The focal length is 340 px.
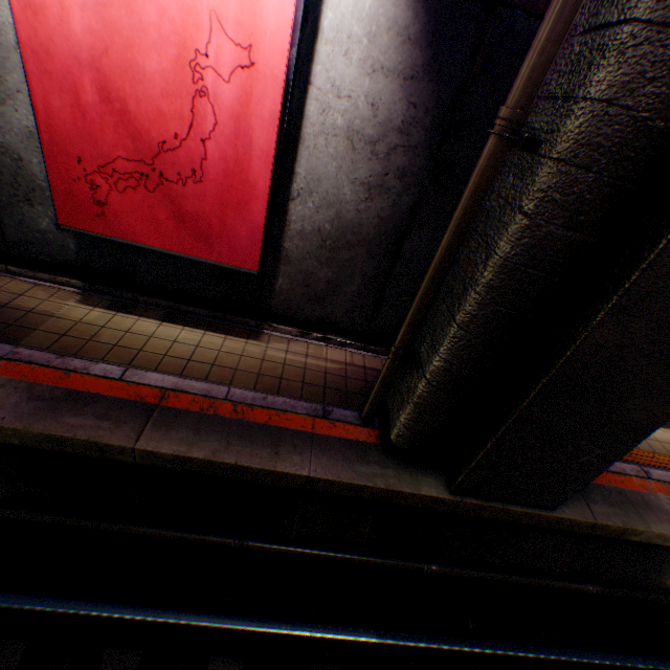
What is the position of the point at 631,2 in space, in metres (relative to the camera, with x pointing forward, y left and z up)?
(2.13, -1.89, 2.12)

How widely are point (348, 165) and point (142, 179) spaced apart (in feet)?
8.52

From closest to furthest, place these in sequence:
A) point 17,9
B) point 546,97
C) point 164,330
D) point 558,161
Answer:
point 558,161 < point 546,97 < point 17,9 < point 164,330

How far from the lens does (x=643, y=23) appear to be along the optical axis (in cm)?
207

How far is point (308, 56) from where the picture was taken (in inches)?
153

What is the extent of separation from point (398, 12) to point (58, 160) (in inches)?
167

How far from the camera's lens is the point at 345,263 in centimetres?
539

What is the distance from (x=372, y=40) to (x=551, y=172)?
8.91ft

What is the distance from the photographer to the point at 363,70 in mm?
3963

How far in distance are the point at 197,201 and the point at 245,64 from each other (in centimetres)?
157

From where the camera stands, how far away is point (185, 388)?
14.9 ft

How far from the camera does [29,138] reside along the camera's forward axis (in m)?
4.44

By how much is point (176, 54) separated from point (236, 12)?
2.40ft

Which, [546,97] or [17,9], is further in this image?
[17,9]

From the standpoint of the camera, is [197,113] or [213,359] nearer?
[197,113]

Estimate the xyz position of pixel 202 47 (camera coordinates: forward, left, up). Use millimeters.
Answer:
(3352, 1325, 2875)

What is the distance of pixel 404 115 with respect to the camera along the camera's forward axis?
166 inches

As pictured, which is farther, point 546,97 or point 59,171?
point 59,171

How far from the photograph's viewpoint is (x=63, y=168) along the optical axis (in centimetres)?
402

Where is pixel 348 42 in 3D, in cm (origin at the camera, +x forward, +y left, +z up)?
(381, -15, 333)

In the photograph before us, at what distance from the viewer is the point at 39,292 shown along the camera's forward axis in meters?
5.29

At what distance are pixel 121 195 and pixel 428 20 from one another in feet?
13.5

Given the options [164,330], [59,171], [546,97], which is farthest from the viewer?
[164,330]
